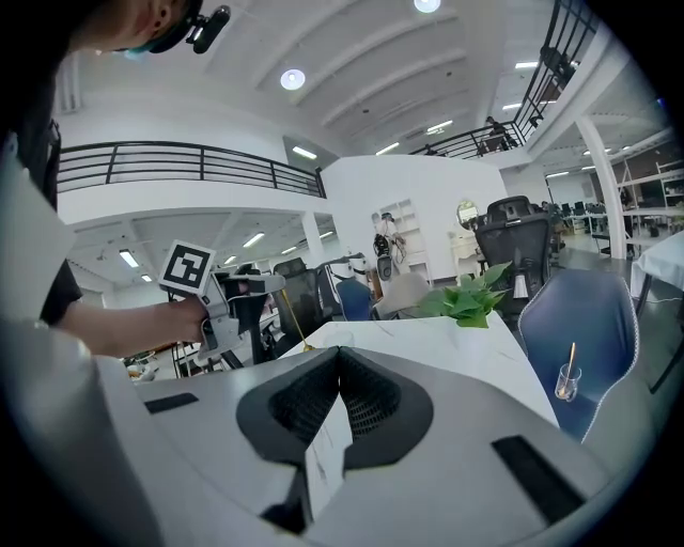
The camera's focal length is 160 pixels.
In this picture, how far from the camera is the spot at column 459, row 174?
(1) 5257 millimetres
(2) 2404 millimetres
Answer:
(2)
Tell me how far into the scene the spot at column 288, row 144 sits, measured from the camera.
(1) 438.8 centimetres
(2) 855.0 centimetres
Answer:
(1)
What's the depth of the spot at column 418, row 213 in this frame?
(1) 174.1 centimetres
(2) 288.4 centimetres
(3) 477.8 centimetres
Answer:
(2)
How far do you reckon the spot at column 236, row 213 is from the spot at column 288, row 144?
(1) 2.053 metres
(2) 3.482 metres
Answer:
(2)
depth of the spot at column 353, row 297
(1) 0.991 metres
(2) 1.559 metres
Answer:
(2)
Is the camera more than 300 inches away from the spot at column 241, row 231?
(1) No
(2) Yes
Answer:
(1)
